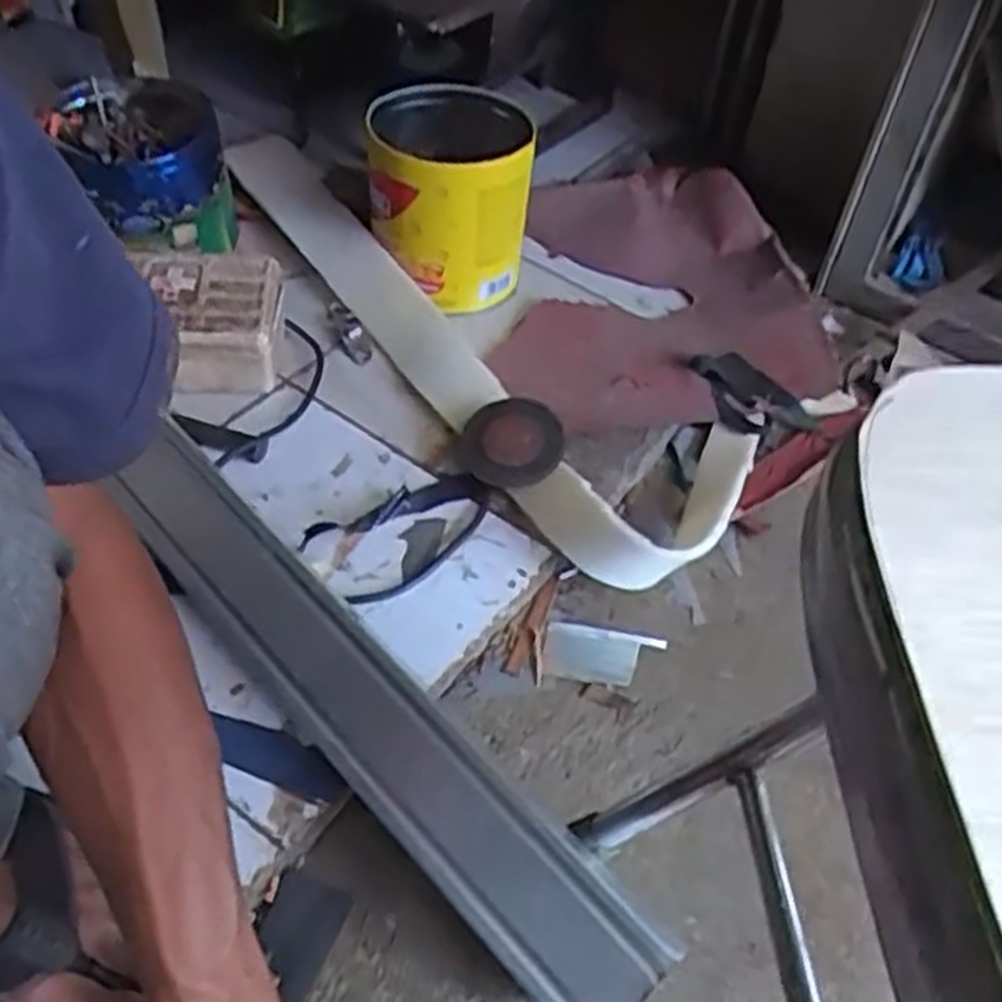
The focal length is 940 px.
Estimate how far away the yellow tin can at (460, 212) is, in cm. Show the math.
Edges: (450, 82), (450, 313)
Real span ≈ 21.9 cm
Span in the image = 313 - 82 = 231 px
Depth = focal length * real span / span in the image = 940 * 21.9 / 231 = 89.1 cm
